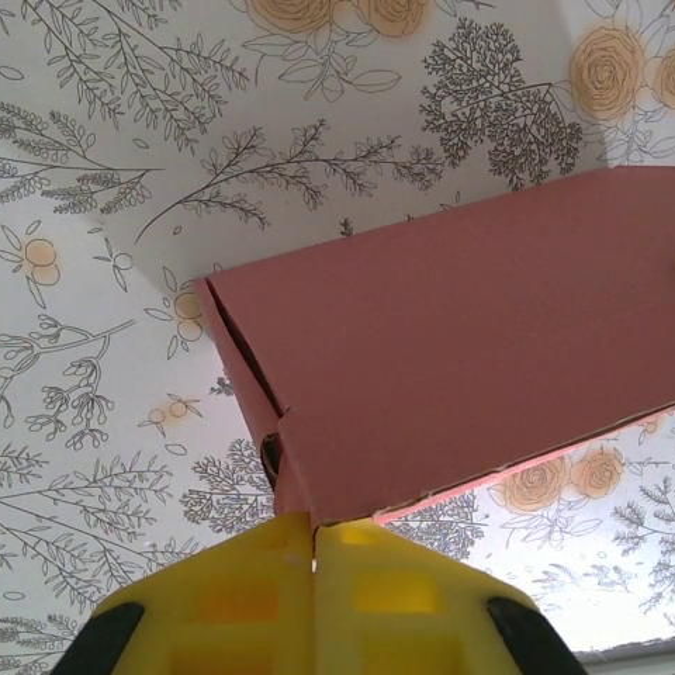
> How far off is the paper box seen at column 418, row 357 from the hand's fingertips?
approx. 1.9 in
